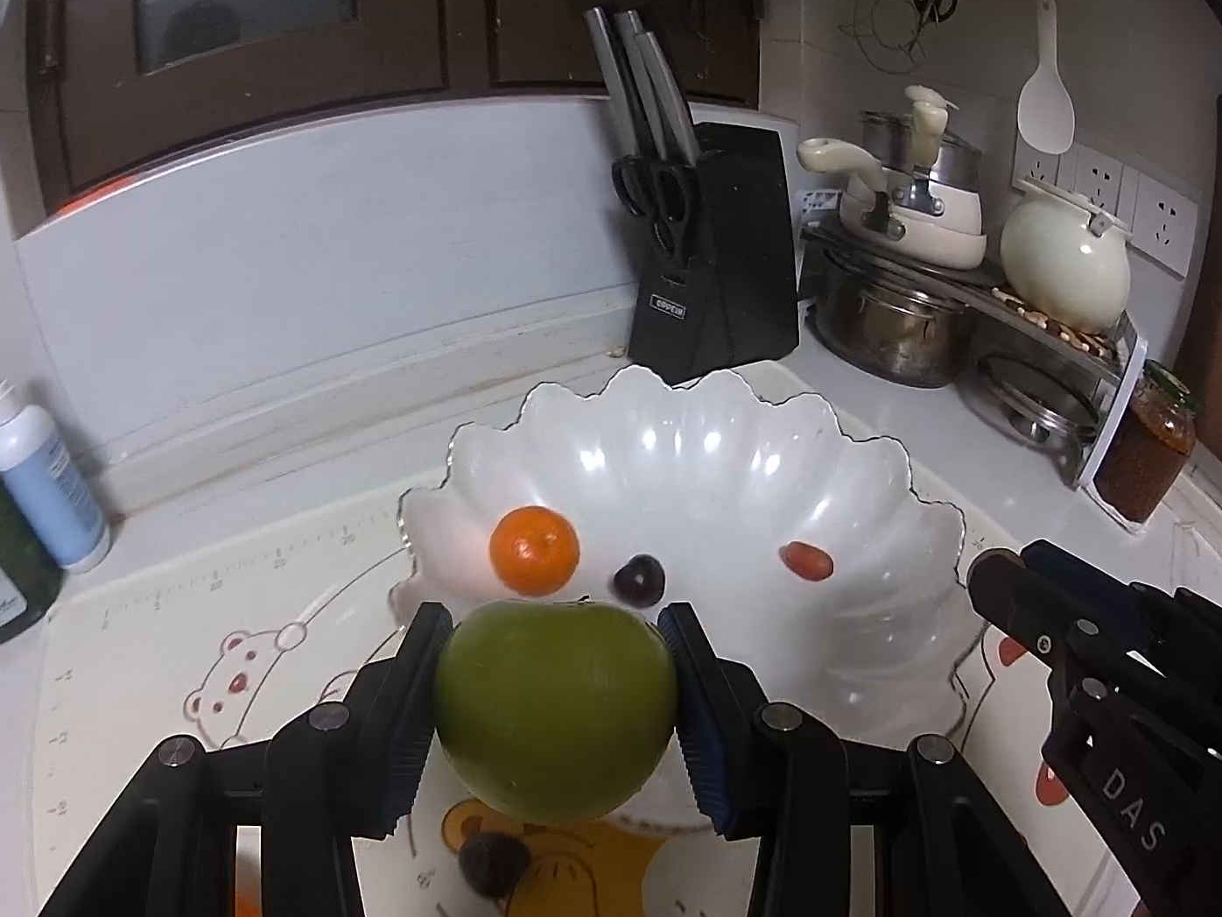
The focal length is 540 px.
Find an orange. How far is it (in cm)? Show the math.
Pixel: (533, 548)
Opposite edges: (489, 550), (579, 550)
Size in pixels = 579 - 489 = 90 px
Physical size ~ 4.5 cm
Depth = focal length * physical size / size in pixels = 540 * 4.5 / 90 = 27.0 cm
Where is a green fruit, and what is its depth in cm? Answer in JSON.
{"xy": [552, 699], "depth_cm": 8.2}
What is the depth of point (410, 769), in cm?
7.6
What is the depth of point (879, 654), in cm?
22.6
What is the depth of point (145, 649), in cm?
25.6
